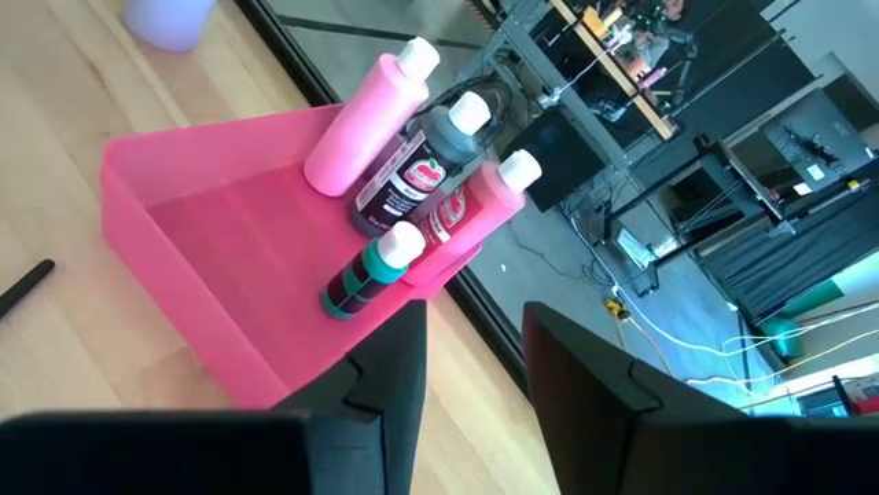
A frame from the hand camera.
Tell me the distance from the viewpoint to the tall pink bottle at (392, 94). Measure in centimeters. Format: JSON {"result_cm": 35}
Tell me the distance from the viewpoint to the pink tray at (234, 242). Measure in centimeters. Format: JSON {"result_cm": 34}
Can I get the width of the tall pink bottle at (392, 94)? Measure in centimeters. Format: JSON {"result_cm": 4}
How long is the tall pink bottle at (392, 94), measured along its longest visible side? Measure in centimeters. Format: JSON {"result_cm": 17}
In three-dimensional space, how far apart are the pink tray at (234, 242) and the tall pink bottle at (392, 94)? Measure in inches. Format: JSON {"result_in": 7}
